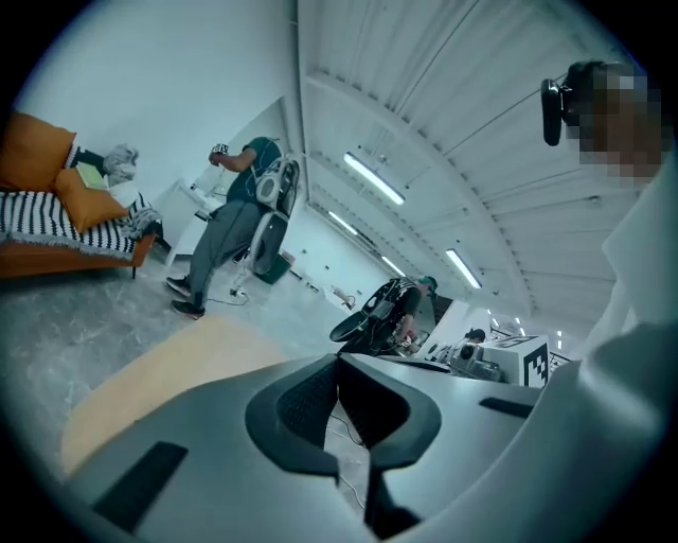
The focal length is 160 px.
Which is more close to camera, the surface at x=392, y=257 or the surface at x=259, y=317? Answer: The surface at x=259, y=317
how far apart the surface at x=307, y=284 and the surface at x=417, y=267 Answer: 12.1 feet
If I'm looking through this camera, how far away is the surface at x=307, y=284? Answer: 17.2 feet
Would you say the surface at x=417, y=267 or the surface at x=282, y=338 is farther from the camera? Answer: The surface at x=417, y=267
